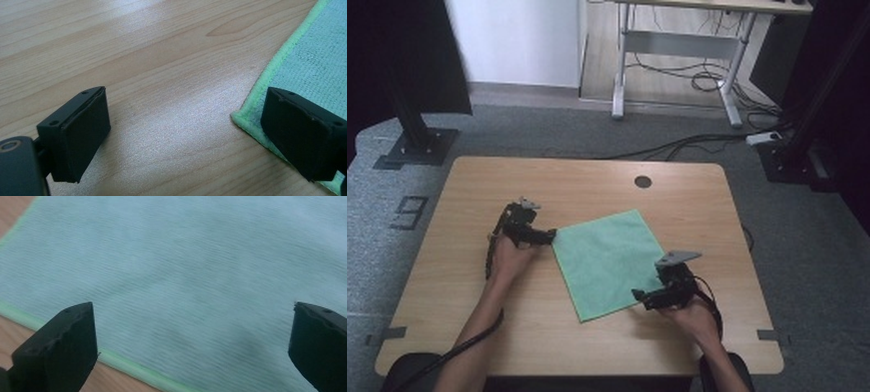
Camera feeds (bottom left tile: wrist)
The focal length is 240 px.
The straight-line distance between pixel (x=166, y=256) and the cloth seen at (x=203, y=262) is 2.5 cm.
The cloth seen at (x=203, y=262) sits 15.7 cm from the camera.
Pixel (x=166, y=256) has a depth from the camera of 16.1 cm.
The distance separating pixel (x=330, y=214) and pixel (x=280, y=341) is roughly 10.3 cm.
